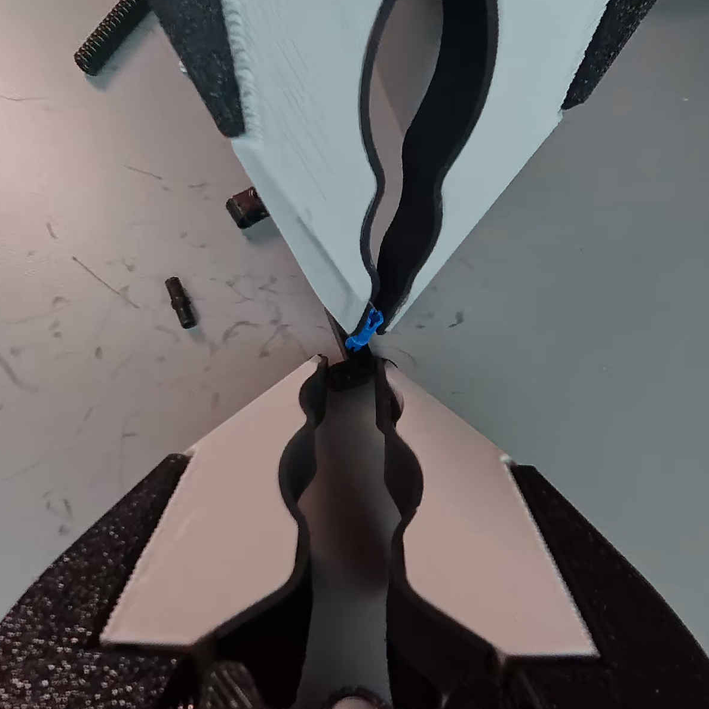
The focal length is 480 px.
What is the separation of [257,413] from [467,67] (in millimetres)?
77

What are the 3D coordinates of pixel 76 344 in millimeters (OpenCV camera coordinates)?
(-86, -2, 149)

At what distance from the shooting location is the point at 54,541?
129 millimetres

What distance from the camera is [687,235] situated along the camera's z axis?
0.613 ft

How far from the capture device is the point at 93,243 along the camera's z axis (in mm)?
161

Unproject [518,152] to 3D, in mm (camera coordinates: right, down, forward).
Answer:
(31, -38, 98)

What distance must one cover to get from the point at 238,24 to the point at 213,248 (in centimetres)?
10.1

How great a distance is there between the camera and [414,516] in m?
0.08

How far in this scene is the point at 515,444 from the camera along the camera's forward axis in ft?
0.50

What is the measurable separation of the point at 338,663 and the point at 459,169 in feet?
0.42

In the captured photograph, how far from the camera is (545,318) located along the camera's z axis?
16.9 cm

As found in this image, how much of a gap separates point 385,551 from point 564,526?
0.07 m

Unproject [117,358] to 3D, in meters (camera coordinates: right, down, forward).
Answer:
(-0.073, 0.002, 0.149)

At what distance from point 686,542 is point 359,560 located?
10.5 cm

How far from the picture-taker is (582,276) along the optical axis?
0.579ft

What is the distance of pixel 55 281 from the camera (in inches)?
6.12

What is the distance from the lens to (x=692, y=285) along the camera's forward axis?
180 mm
